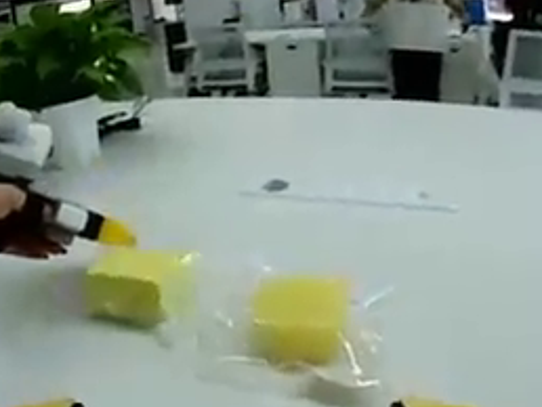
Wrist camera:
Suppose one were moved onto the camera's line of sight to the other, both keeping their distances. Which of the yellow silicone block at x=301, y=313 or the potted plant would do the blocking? the yellow silicone block
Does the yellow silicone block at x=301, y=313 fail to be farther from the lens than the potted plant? yes
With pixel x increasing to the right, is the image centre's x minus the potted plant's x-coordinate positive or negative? positive
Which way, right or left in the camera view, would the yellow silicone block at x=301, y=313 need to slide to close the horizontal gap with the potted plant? left
